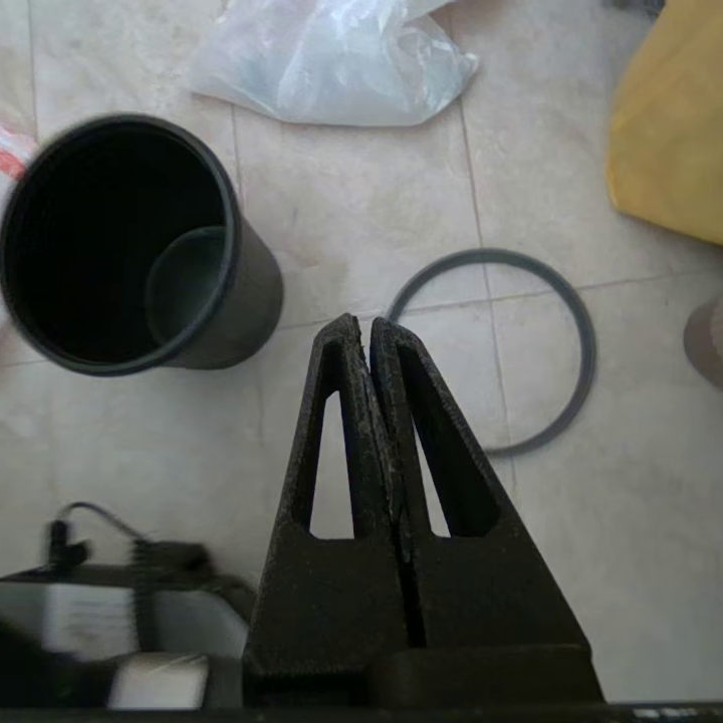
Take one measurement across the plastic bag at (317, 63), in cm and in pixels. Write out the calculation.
True span ~ 36.1 cm
Endpoints: (192, 63), (476, 63)
Span in pixels = 476 - 192 = 284 px
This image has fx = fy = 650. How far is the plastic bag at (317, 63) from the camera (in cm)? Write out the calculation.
Distance = focal length * true span / span in pixels = 650 * 36.1 / 284 = 82.6 cm
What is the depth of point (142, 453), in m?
0.868
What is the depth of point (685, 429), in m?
0.735
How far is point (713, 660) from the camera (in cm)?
70.2
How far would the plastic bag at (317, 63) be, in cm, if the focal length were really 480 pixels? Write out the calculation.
Distance = focal length * true span / span in pixels = 480 * 36.1 / 284 = 61.0 cm
